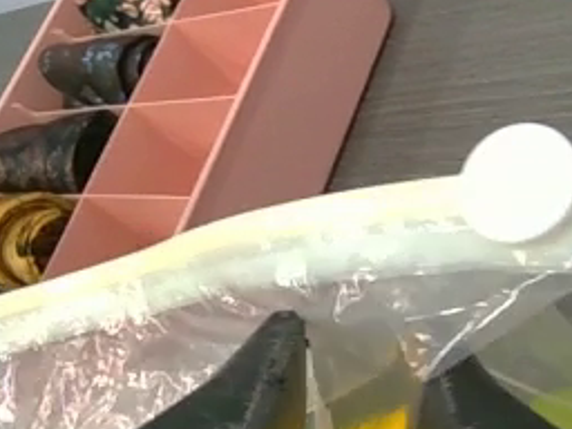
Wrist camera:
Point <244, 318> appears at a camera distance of 0.16 metres.
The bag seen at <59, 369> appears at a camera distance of 0.19 metres.
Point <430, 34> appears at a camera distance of 0.49 metres.
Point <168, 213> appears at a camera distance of 0.46 metres.
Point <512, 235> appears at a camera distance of 0.12 metres.
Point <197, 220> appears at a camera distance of 0.40 metres.
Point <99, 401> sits 0.18 metres from the camera.
